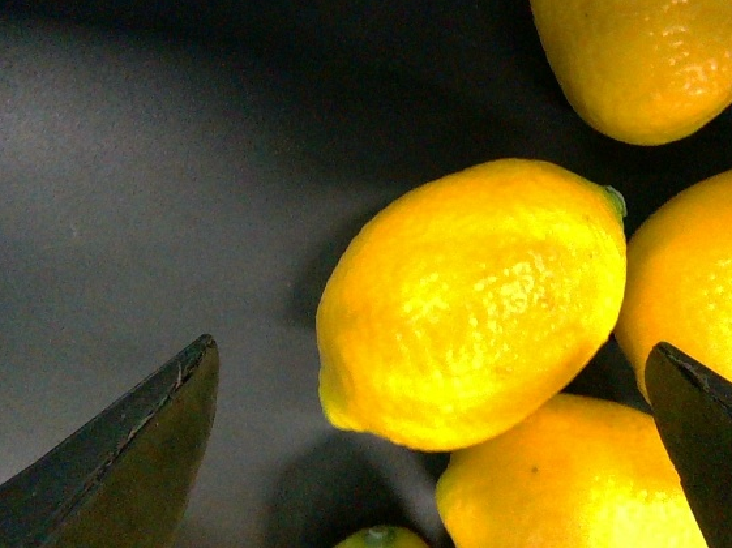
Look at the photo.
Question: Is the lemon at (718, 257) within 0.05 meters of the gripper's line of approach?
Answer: nope

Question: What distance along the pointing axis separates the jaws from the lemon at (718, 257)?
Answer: 0.024 meters

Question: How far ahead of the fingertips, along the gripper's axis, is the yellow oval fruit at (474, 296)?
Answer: 0.007 meters

